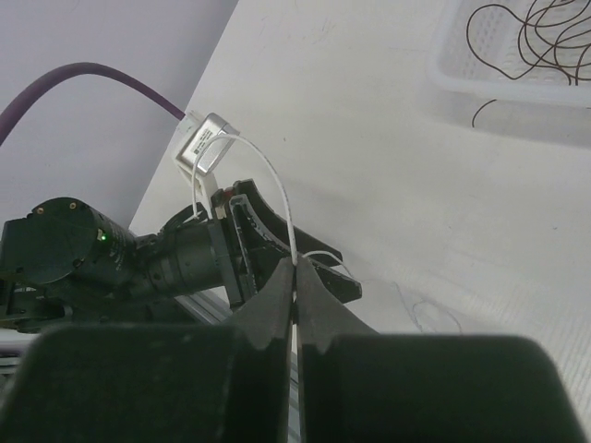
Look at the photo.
depth of point (207, 39): 0.807 m.
line length point (207, 39) to point (335, 197): 0.551 m.
deeper of point (335, 197) and point (451, 270): Point (335, 197).
point (286, 84) / point (64, 401) distance: 0.641 m.
depth at point (64, 401): 0.029 m.
